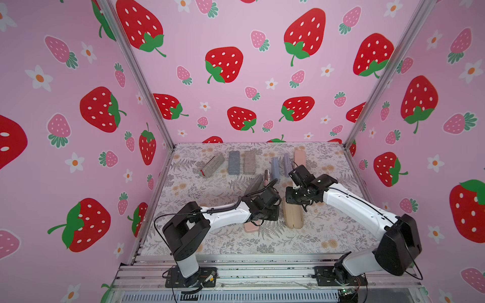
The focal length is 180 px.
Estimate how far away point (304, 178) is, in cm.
65.1
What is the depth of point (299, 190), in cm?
72.1
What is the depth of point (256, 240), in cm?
85.1
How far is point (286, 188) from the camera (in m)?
0.769
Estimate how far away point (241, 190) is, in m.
1.021
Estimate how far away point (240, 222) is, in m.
0.609
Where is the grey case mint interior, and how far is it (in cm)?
(249, 163), 110.5 cm
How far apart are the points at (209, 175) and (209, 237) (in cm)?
33.9
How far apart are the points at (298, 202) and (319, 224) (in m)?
0.251
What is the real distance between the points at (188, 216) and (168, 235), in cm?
7.2
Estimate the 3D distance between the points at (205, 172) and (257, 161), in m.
0.329
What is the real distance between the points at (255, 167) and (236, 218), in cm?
55.2
